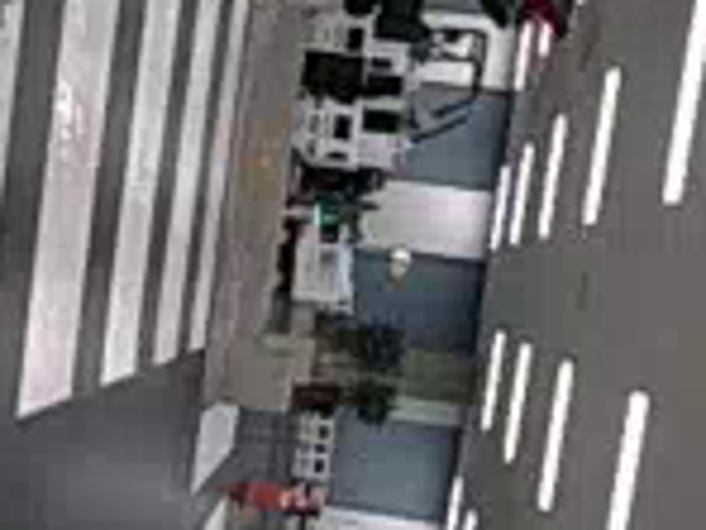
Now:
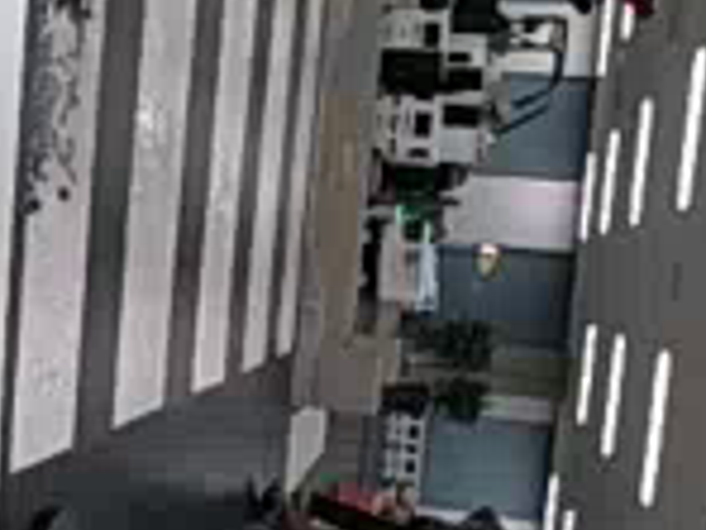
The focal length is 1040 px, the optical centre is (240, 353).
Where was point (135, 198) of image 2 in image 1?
[50, 186]
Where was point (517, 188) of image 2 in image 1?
[433, 196]
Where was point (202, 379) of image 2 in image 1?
[112, 372]
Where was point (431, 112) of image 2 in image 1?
[351, 115]
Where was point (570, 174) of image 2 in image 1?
[484, 184]
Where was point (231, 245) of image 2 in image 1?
[146, 237]
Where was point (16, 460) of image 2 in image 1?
out of view
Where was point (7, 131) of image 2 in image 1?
out of view
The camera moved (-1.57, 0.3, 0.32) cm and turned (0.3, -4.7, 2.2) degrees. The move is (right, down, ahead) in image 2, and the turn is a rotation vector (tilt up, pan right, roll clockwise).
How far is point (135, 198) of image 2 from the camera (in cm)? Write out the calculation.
Same point in image 1: (50, 186)
Lens distortion: small
With the camera's turn undone = (50, 186) rotated by (-0.3, 4.7, -2.2) degrees = (131, 199)
Parallax in x = 131 - 135 = -4 px, too small to triangulate
Estimated depth: about 314.8 cm
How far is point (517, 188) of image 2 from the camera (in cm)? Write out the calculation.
Same point in image 1: (433, 196)
Lens distortion: small
With the camera's turn undone = (433, 196) rotated by (-0.3, 4.7, -2.2) degrees = (516, 190)
Parallax in y = 190 - 188 = 2 px, too small to triangulate
Estimated depth: about 1264.9 cm
